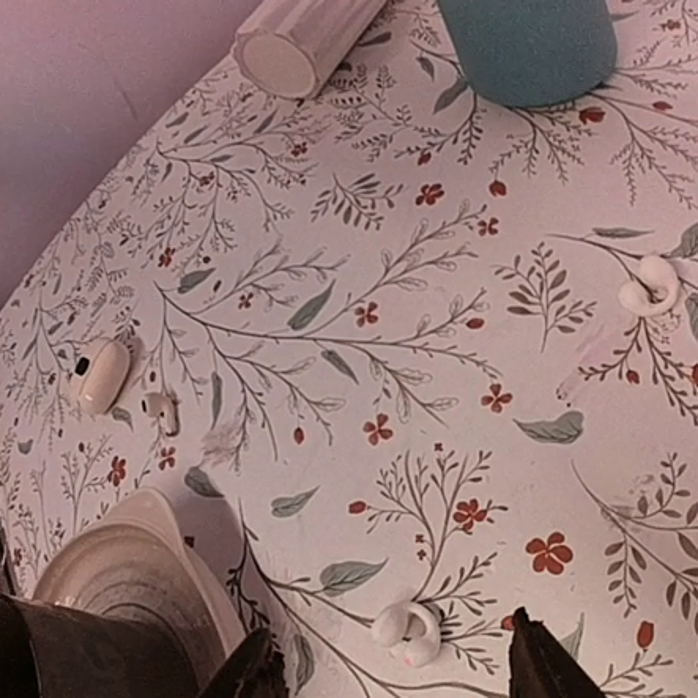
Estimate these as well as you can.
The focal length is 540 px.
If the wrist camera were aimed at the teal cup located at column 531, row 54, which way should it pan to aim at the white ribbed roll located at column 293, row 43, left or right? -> left
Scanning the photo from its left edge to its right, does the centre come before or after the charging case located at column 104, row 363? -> after
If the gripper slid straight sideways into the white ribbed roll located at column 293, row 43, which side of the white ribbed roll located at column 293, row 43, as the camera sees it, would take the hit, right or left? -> right
